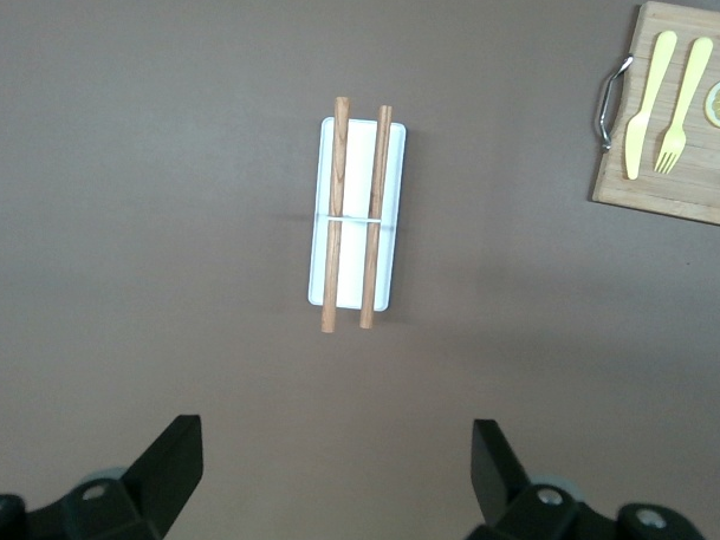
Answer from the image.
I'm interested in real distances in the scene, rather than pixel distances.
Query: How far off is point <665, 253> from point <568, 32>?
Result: 12.1 inches.
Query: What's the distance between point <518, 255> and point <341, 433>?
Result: 13.5 inches.
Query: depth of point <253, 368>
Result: 24.8 inches.
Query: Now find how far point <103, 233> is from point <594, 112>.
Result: 25.8 inches.
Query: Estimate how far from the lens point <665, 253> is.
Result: 23.0 inches.
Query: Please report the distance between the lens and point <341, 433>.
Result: 25.1 inches.
